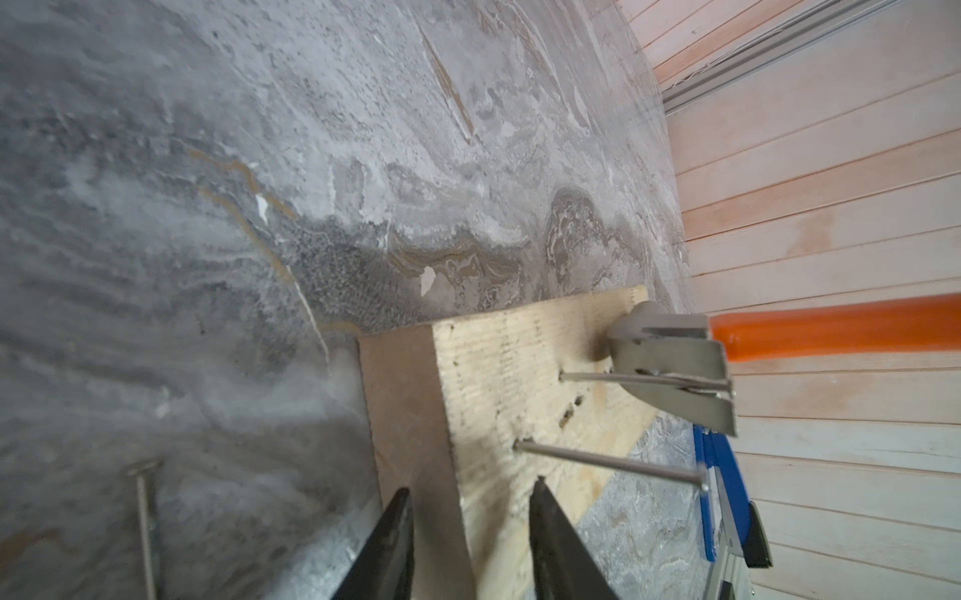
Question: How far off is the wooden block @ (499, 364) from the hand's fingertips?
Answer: 3.6 cm

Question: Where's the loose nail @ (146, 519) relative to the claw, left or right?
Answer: left

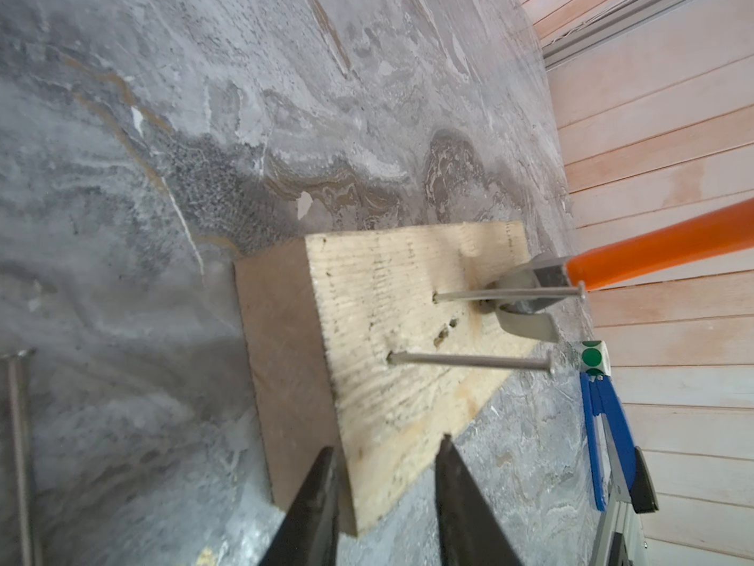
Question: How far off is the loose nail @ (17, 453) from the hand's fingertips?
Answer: 8.2 cm

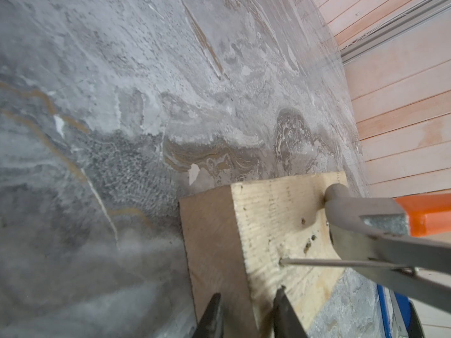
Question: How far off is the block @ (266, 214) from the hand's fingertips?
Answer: 3.6 cm

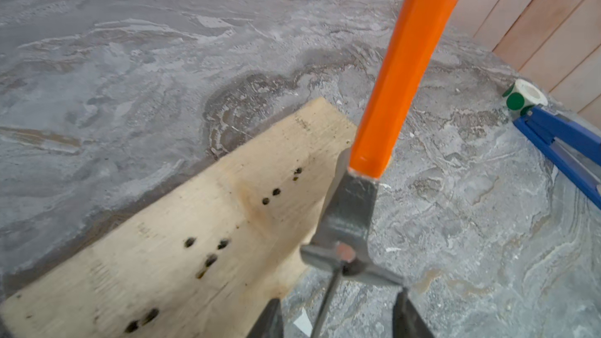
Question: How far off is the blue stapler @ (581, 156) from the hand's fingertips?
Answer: 39.8 cm

